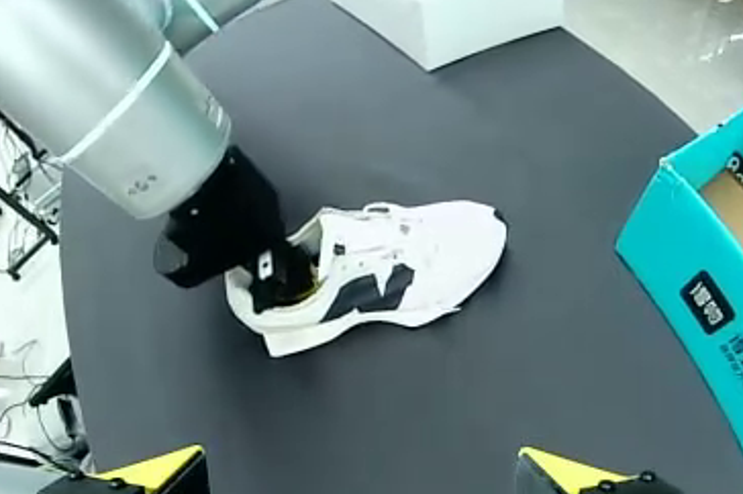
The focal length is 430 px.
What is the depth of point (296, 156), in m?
0.57
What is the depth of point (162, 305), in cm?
51.2
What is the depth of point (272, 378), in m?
0.45
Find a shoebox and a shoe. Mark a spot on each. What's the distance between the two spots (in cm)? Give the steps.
Shoebox: pixel (697, 248), depth ≈ 30.7 cm
Shoe: pixel (399, 266), depth ≈ 40.0 cm
Difference in the image plane ≈ 27.6 cm
Depth difference = 40.0 - 30.7 = 9.3 cm
Total distance = √(difference in the image plane² + depth difference²) = √(27.6² + 9.3²) = 29.1 cm
